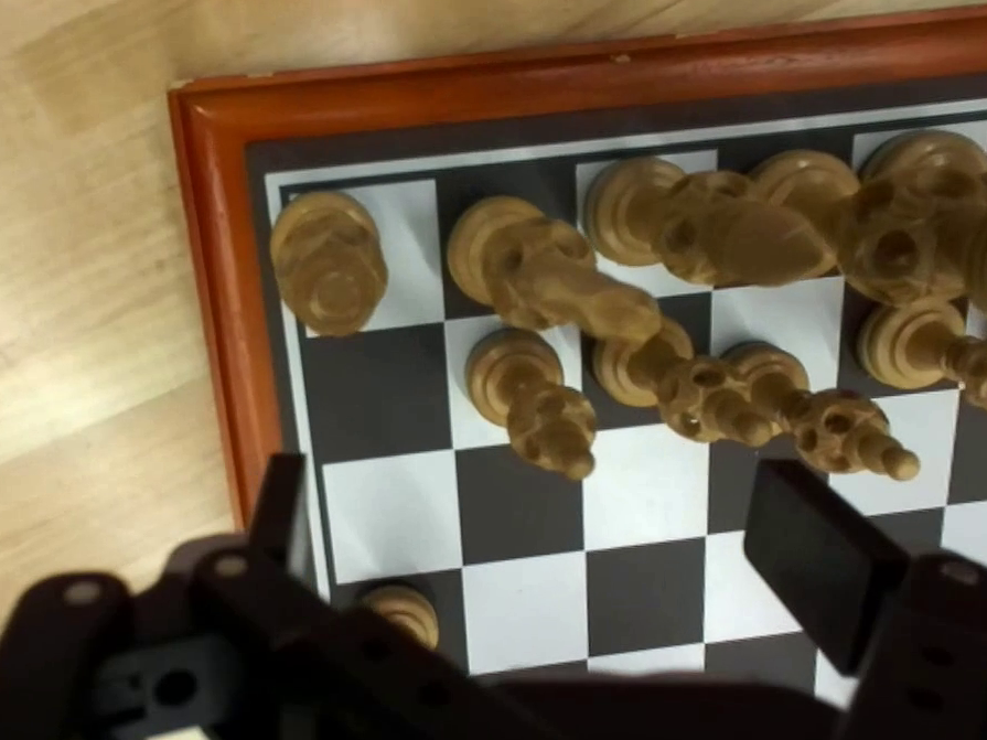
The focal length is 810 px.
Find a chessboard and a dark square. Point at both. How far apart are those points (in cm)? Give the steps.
Chessboard: pixel (585, 576), depth ~ 26.5 cm
Dark square: pixel (648, 576), depth ~ 26.7 cm
Gap in the image plane ~ 2.2 cm
Depth gap = 26.7 - 26.5 = 0.2 cm
Straight-line distance = sqrt(gap in the image plane**2 + depth gap**2) = sqrt(2.2**2 + 0.2**2) = 2.2 cm
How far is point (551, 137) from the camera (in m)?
0.224
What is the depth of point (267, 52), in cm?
23.1
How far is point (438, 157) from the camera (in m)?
0.223
